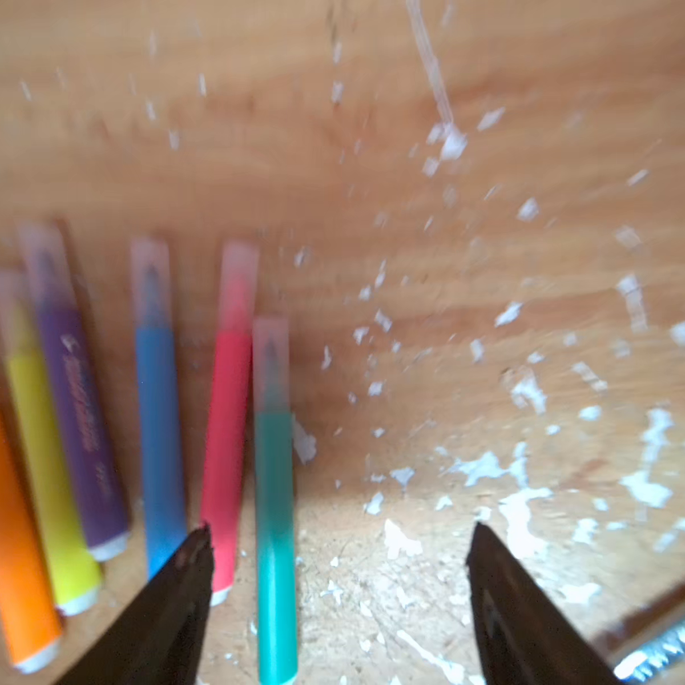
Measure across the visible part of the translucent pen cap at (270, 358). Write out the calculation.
Physical size ≈ 3.8 cm
Edges: (270, 317), (271, 411)
Size in the image = √((271 - 270)² + (411 - 317)²) = 94 px
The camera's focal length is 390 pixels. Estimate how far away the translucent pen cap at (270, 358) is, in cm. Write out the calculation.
Depth = focal length × physical size / size in the image = 390 × 3.8 / 94 = 15.8 cm
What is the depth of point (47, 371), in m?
0.161
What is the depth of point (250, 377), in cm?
16.7
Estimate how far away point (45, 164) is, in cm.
18.1
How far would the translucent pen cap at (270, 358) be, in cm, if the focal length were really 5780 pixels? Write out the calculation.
Depth = focal length × physical size / size in the image = 5780 × 3.8 / 94 = 233.7 cm
